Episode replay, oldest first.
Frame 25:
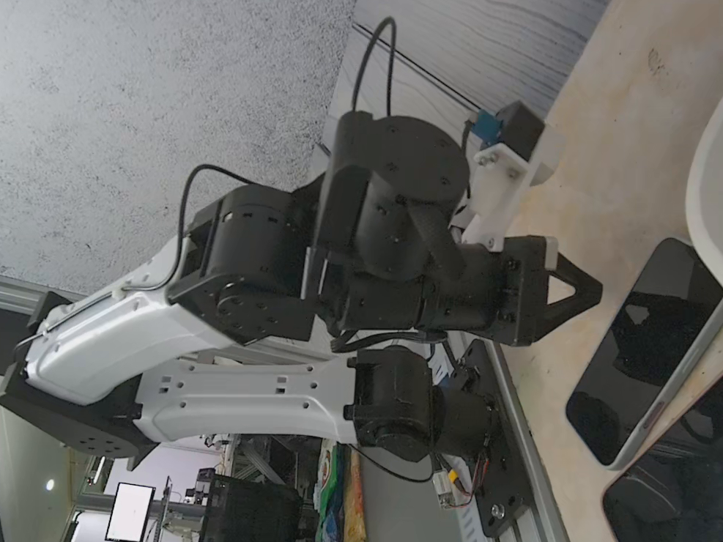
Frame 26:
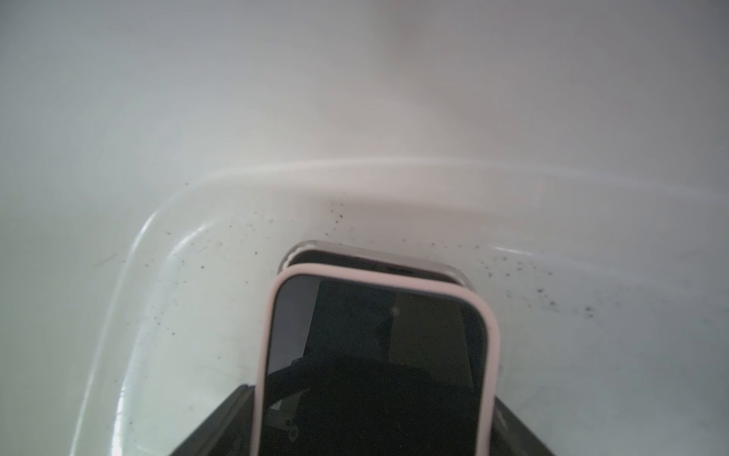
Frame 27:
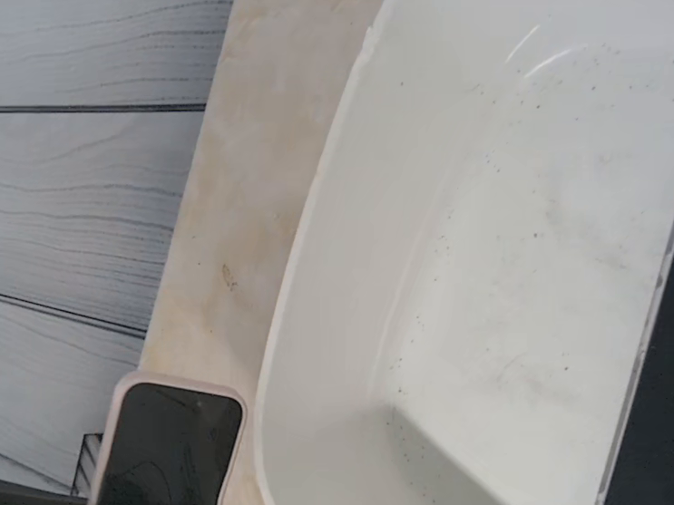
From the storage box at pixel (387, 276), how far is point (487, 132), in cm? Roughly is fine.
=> About 8 centimeters.
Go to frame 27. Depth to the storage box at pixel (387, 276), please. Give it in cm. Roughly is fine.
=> About 33 centimeters.
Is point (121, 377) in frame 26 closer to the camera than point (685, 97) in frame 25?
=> Yes.
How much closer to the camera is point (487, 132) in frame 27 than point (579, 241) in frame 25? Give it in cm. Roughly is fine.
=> 10 centimeters.
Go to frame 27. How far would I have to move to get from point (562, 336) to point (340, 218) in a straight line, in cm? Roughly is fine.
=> About 12 centimeters.
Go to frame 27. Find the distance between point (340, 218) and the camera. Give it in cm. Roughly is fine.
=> About 31 centimeters.
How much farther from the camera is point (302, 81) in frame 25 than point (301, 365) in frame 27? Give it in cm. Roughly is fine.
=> 27 centimeters.
